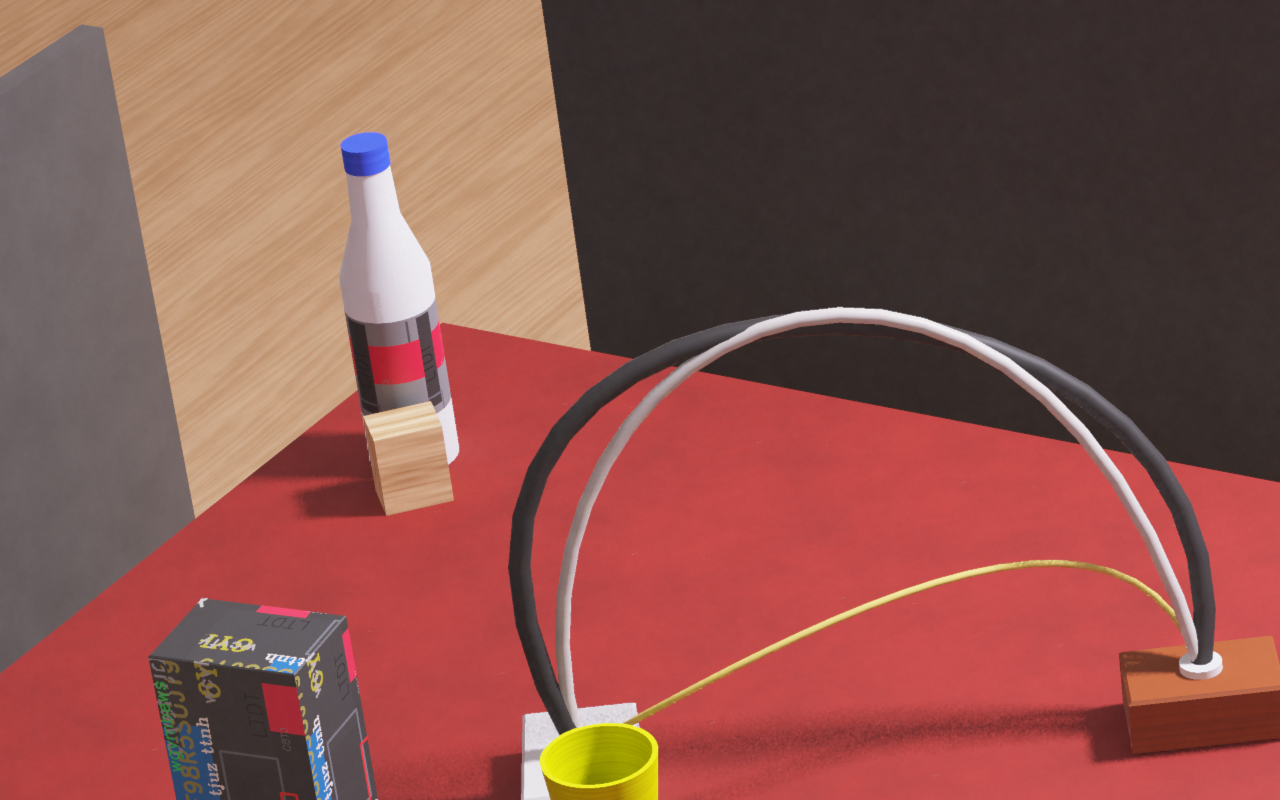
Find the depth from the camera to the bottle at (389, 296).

~320 centimeters

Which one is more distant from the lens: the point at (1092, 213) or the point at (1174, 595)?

the point at (1092, 213)

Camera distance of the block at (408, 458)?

~321 centimeters

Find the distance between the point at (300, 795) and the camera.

~274 centimeters

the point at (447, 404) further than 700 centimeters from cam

no

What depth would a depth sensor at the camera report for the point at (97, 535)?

~361 centimeters

